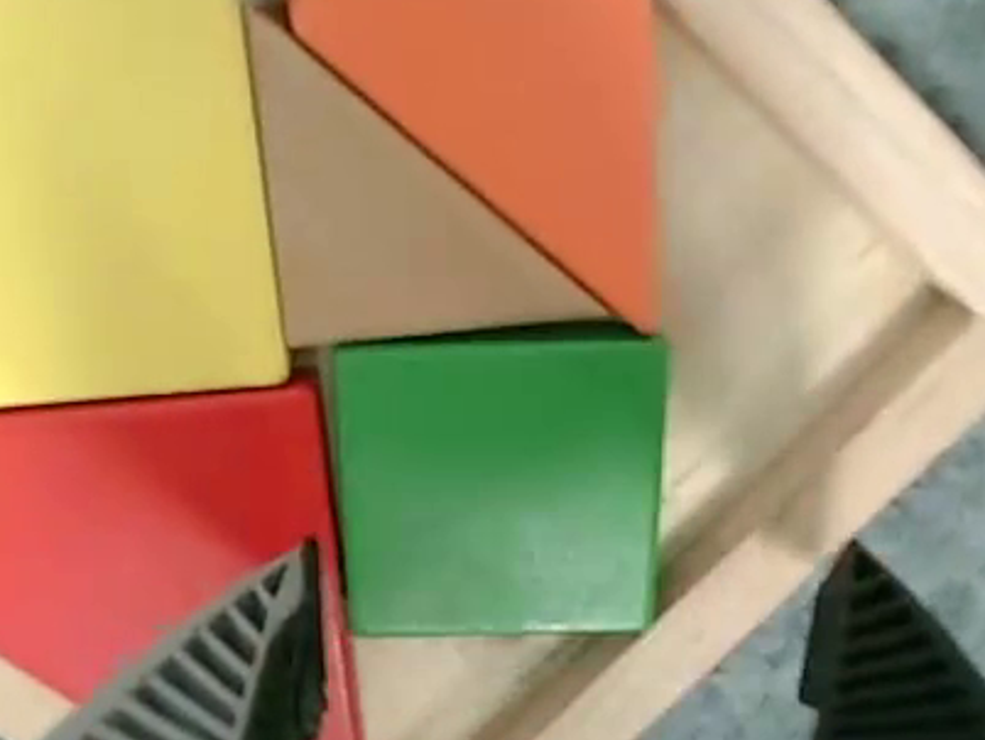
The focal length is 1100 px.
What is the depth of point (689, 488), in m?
0.133
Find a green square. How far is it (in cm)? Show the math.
Location: (498, 483)
Opposite edges: (336, 489), (659, 476)
Size in the image = √((659 − 336)² + (489 − 476)²) = 323 px
Real size ≈ 3.6 cm
Depth = focal length × real size / size in the image = 1100 × 3.6 / 323 = 12.3 cm
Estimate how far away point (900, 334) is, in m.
0.125
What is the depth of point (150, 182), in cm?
11.2
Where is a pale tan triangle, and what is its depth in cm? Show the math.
Location: (385, 226)
Opposite edges: (284, 329), (432, 159)
Size in the image = √((432 − 284)² + (329 − 159)²) = 225 px
Real size ≈ 2.4 cm
Depth = focal length × real size / size in the image = 1100 × 2.4 / 225 = 11.7 cm
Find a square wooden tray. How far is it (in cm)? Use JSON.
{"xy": [961, 287], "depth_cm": 11.8}
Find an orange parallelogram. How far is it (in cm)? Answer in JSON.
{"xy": [481, 45], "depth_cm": 10.9}
